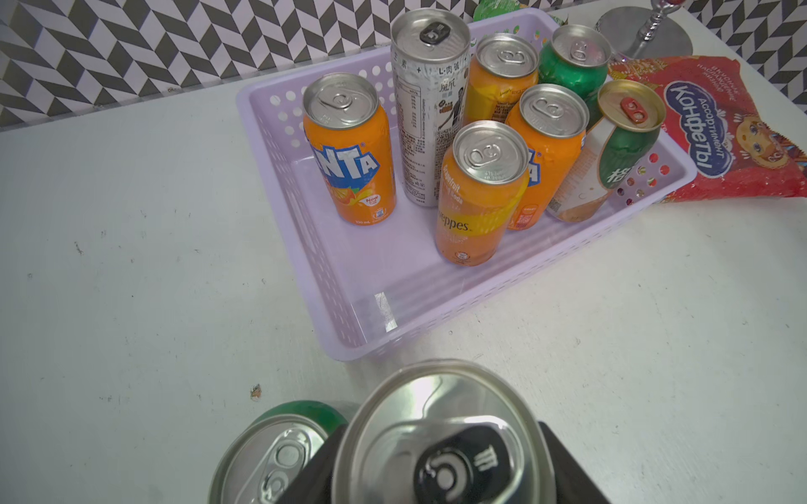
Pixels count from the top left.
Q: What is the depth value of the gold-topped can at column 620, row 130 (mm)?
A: 224 mm
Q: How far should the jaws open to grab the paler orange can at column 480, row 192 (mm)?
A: 59 mm
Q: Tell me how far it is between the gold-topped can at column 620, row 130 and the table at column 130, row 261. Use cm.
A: 45.4 cm
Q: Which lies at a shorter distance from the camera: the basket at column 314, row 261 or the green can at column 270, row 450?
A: the green can
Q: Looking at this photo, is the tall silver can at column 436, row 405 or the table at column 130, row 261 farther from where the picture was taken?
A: the table
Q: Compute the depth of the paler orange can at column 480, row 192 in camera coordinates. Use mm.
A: 197 mm
